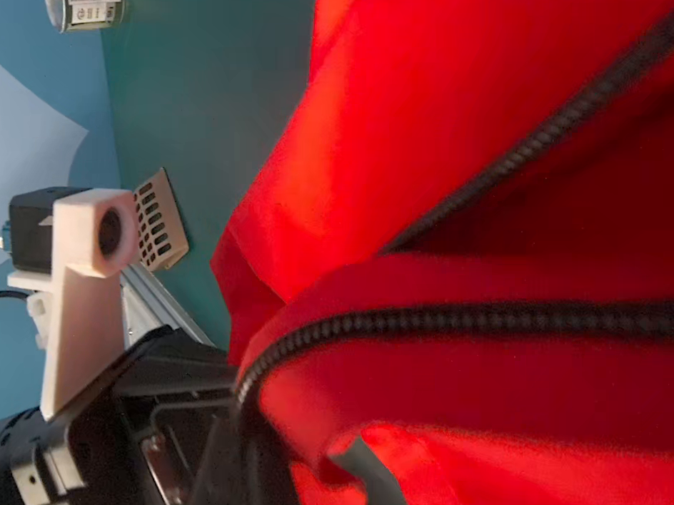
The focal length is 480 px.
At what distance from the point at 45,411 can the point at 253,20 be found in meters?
0.244

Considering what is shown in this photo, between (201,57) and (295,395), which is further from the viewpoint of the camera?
(201,57)

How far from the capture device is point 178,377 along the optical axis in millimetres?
185

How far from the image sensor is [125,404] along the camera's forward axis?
17.9 cm

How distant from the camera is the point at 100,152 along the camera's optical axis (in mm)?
618

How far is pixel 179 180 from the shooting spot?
45.3cm

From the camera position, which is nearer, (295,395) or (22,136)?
(295,395)

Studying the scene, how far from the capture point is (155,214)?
0.484 m

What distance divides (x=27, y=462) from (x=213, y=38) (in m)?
0.286

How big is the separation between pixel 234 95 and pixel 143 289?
0.361 metres

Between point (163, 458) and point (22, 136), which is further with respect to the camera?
point (22, 136)

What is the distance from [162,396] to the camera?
0.183m

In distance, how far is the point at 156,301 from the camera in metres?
0.588

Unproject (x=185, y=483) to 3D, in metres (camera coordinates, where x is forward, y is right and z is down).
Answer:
(0.185, -0.058, 0.079)

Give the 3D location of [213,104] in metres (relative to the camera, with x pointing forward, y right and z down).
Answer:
(0.366, -0.100, -0.112)

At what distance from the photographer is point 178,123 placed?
0.421 metres

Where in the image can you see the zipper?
(508, 323)

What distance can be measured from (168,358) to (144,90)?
356 mm
